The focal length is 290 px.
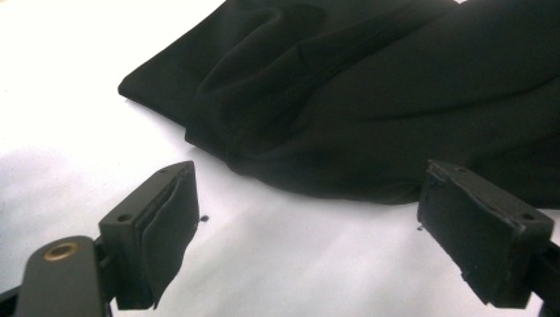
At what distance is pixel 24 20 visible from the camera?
0.649 ft

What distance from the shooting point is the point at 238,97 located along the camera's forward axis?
15.2 centimetres

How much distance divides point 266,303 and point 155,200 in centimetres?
7.3

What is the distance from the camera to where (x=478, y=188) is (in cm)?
7.7

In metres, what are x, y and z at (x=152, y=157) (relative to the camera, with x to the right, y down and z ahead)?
(-0.067, 0.000, 0.150)

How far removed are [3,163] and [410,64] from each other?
0.228 meters

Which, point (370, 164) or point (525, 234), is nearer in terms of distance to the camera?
point (525, 234)

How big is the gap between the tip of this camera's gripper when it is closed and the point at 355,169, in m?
0.035

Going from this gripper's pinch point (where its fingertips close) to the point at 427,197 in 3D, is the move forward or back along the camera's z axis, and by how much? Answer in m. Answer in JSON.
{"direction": "back", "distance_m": 0.021}

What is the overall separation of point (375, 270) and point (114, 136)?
149 millimetres

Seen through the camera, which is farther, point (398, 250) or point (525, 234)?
point (398, 250)

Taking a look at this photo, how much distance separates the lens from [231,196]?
0.462 ft

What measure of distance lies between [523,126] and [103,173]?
22.2 cm

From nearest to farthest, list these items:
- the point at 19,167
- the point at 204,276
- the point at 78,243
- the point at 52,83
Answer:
1. the point at 78,243
2. the point at 204,276
3. the point at 19,167
4. the point at 52,83

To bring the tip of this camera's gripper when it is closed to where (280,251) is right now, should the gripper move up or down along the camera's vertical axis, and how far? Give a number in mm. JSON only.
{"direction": "down", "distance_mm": 34}

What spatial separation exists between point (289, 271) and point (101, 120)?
131mm

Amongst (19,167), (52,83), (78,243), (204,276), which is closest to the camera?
(78,243)

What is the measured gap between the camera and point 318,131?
14.8 cm

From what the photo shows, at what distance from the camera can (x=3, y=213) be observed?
134 millimetres

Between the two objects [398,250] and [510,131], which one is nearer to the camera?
[398,250]

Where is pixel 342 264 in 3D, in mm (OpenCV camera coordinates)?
(28, 47, 127)

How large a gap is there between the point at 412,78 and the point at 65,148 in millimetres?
196

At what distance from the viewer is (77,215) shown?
0.440ft

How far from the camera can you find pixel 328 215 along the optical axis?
13.7 centimetres

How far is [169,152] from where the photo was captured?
151mm

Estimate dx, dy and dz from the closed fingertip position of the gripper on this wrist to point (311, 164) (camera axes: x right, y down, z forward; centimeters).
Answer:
(0.5, -0.5, 2.4)

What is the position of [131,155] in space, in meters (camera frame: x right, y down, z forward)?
(-0.078, -0.002, 0.150)
